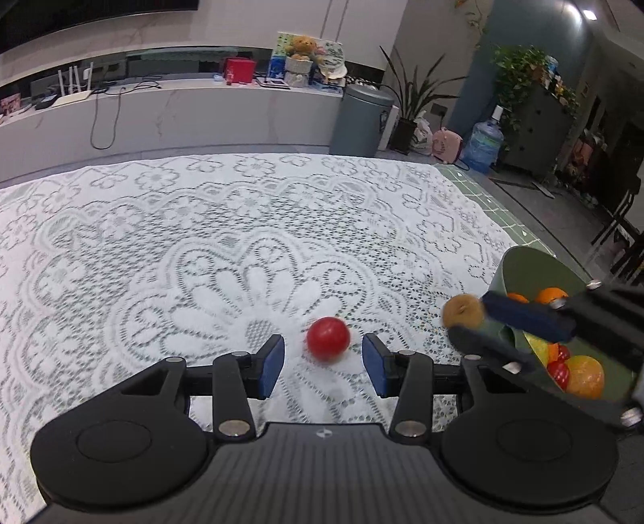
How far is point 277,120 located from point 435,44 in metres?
1.293

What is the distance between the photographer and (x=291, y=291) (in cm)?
25.6

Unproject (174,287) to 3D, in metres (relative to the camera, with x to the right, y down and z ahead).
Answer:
(-0.124, 0.015, 0.227)

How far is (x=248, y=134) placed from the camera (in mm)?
1368

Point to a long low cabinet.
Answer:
(182,109)

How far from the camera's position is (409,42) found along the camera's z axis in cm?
148.3

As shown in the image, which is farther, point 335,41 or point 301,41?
point 335,41

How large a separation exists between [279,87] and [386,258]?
4.433ft

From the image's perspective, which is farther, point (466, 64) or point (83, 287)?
point (466, 64)

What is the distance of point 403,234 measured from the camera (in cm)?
36.3

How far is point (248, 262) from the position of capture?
0.268 m

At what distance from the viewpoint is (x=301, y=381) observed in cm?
19.8

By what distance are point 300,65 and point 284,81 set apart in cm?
12.4

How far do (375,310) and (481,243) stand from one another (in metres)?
0.244

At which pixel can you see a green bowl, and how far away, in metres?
(535, 275), 0.269 metres

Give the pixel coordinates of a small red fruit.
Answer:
(328, 338)

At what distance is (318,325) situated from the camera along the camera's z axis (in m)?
0.208

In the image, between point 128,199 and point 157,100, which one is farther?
point 157,100

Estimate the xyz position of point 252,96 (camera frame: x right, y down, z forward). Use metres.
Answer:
(-0.337, -0.823, 1.233)

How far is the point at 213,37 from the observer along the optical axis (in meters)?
1.119
